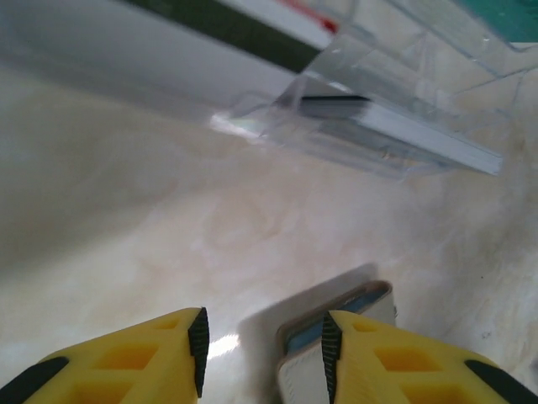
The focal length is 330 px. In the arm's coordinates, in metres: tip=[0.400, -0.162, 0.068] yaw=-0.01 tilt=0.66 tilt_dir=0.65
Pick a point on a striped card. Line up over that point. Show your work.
Striped card: pixel (244, 29)
Spot straight below the gripper: (201, 279)
Error right in the image ≈ -0.005 m (as if seen from straight overhead; perspective puts the point's pixel right of the landing spot)
Error up in the image ≈ 0.082 m
Image right, in the arm's axes = (cos(yaw), sin(yaw)) = (cos(-0.01), sin(-0.01)) = (1.000, -0.010)
Image up, in the arm's axes = (-sin(yaw), cos(yaw)) = (0.010, 1.000)
Move = error right × image right + error up × image up = -0.005 × (1.000, -0.010) + 0.082 × (0.010, 1.000) = (-0.004, 0.082) m
Goal = tip + move = (0.400, -0.162) + (-0.004, 0.082) = (0.396, -0.080) m
Distance to move = √((-0.004)² + 0.082²) = 0.082 m
Lined up before the move (within 0.02 m)? 0.082 ≥ 0.02, so no
